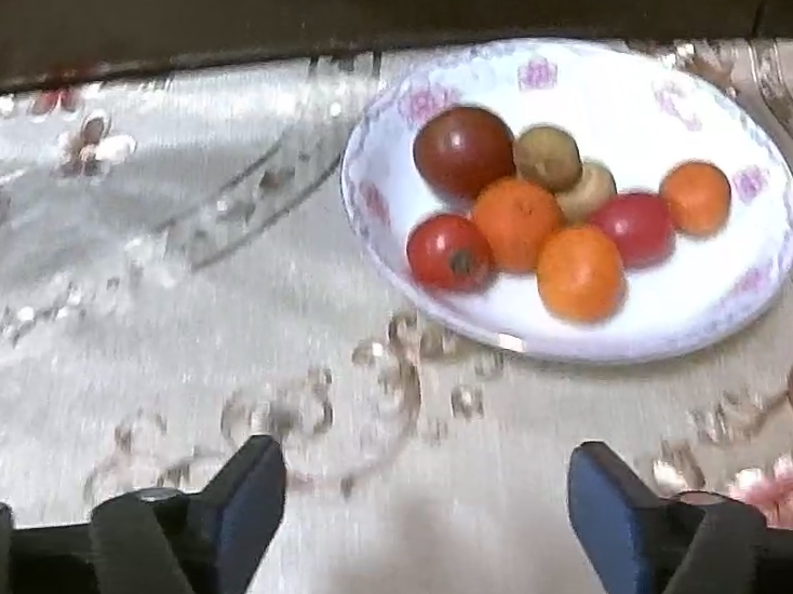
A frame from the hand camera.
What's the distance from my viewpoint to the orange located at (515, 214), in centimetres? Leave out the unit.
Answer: 28.3
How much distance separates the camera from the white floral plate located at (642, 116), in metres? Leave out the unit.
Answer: 0.351
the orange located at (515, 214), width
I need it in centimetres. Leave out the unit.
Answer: 2.9
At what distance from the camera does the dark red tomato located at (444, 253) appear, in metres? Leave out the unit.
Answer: 0.271
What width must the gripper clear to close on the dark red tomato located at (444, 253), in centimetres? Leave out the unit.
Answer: 2.9
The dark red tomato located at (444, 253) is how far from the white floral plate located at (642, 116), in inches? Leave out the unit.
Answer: 5.4
